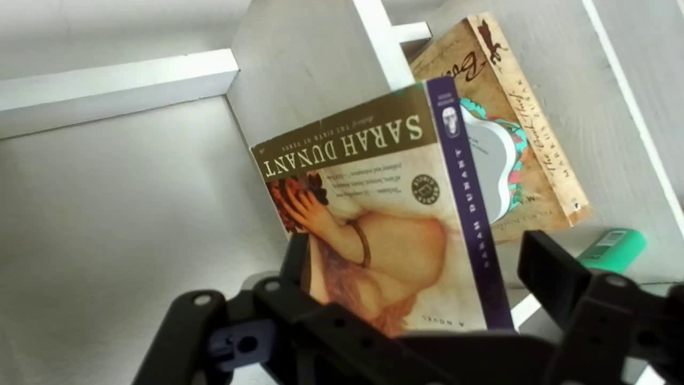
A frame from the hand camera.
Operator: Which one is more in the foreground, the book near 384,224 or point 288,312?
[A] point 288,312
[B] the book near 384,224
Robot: [A]
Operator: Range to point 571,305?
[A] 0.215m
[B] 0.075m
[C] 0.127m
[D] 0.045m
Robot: [C]
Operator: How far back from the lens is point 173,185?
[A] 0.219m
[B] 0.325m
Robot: [B]
